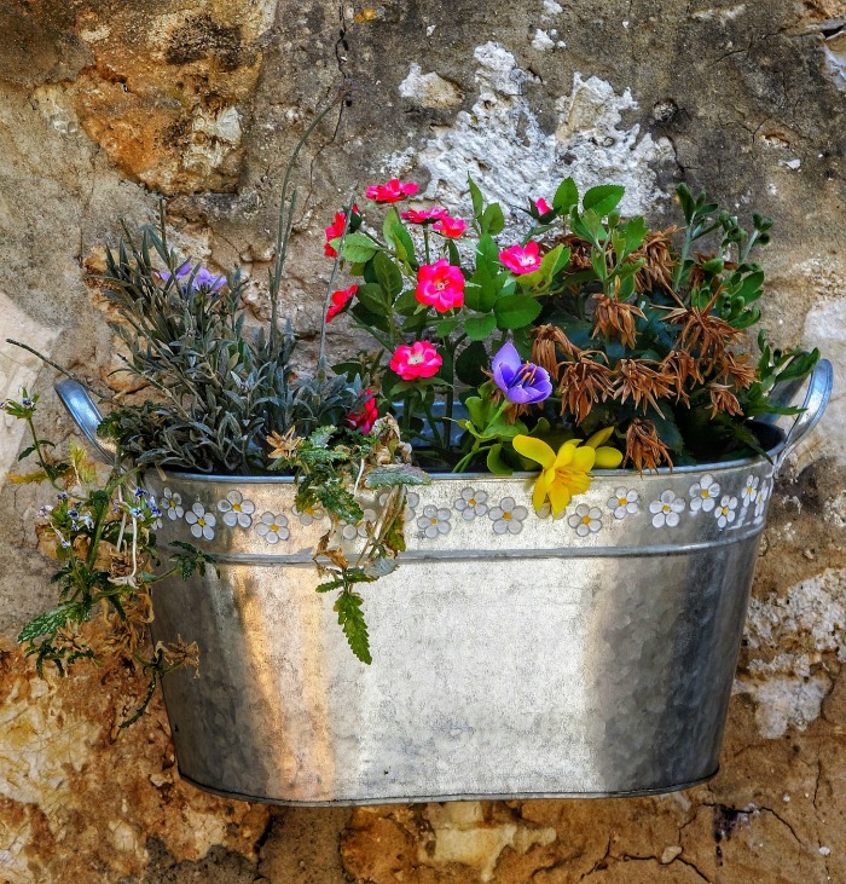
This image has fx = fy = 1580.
Let me know the length of the flower cluster located at x=562, y=330. Use a full sentence.
Answer: In the real world, the longest dimension of the flower cluster located at x=562, y=330 is about 10.6 inches.
Estimate the distance from the camera to the yellow flower located at x=566, y=467. Use a full sentence.
Answer: The range from the camera to the yellow flower located at x=566, y=467 is 32.8 inches.
